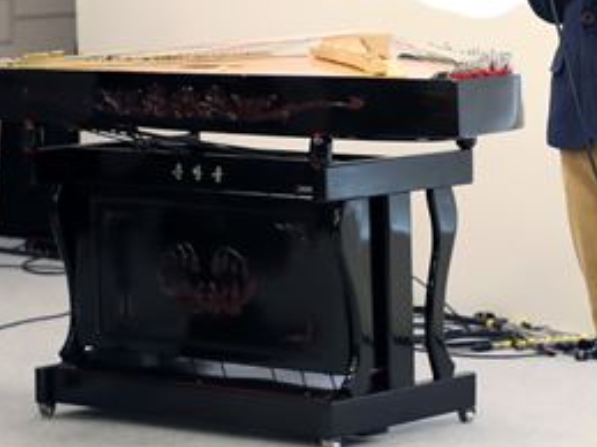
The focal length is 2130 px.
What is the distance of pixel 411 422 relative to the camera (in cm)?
412

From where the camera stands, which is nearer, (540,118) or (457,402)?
(457,402)

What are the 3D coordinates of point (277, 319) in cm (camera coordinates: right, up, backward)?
(-4, -18, -402)

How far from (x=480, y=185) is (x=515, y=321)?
34 cm

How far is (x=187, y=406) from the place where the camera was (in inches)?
160

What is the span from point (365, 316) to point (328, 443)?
0.80ft

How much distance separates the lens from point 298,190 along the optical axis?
155 inches

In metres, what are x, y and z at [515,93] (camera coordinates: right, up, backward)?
(0.38, 0.23, -3.77)

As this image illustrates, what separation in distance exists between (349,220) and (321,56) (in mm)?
307

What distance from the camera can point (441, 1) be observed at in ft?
17.0

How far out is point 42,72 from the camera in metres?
4.02

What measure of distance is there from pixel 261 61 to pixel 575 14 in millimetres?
1159

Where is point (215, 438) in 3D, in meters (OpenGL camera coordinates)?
(-0.16, -0.41, -4.04)

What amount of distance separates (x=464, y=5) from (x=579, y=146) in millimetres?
2212

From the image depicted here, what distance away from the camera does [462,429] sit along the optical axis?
411 cm

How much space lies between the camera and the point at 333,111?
3727mm

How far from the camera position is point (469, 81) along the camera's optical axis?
3628mm

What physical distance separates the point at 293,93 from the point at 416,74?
0.74 feet

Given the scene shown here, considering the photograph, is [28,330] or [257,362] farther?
[28,330]

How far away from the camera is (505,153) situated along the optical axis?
16.6ft

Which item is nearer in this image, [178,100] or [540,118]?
[178,100]
